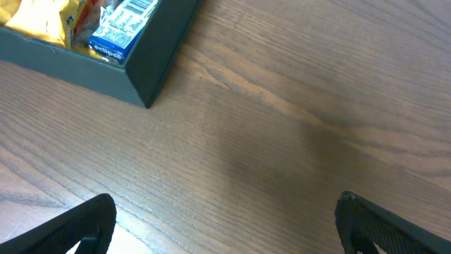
Operator: Give the up/down error between the gripper's forward axis and the white barcode packet at (111, 41), measured in the wrist camera view.
Robot: up 56 millimeters
Operator: Give the up/down error between the gripper's forward axis and the yellow packet at (44, 20), measured in the wrist camera view.
Robot: up 73 millimeters
Operator: Should the end effector go left or right so it's aligned with the yellow packet at (44, 20)?
Robot: left
